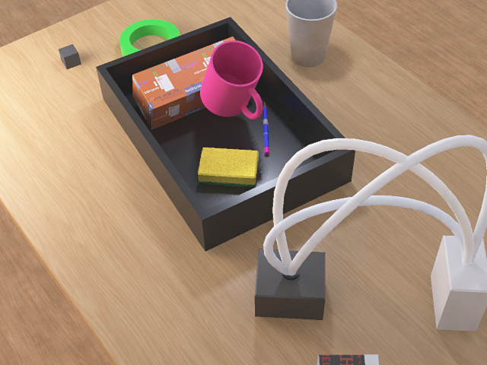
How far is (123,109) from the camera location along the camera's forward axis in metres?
1.165

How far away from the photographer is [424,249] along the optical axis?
1056 mm

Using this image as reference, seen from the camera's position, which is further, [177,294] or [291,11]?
[291,11]

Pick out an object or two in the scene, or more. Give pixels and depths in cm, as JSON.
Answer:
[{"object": "cup", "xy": [308, 31], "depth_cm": 124.9}, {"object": "pencil", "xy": [265, 130], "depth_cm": 120.5}]

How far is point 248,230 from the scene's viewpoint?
42.68 inches

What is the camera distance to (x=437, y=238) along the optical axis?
106.7 centimetres

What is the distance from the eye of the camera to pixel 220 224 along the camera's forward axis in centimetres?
103.5

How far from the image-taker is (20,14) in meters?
2.912

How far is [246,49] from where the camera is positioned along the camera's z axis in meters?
1.132

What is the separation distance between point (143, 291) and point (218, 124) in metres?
0.341

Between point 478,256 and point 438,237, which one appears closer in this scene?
point 478,256

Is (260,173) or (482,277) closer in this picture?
(482,277)

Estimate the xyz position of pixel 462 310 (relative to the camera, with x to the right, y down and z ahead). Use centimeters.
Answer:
(27.9, 16.3, 92.8)

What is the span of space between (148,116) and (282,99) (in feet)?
0.736

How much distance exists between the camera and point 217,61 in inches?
45.64

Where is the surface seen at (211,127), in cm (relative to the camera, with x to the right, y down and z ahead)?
(-5.4, -9.3, 122.4)

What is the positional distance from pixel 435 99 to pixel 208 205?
449 mm

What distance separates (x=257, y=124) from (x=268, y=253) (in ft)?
1.191
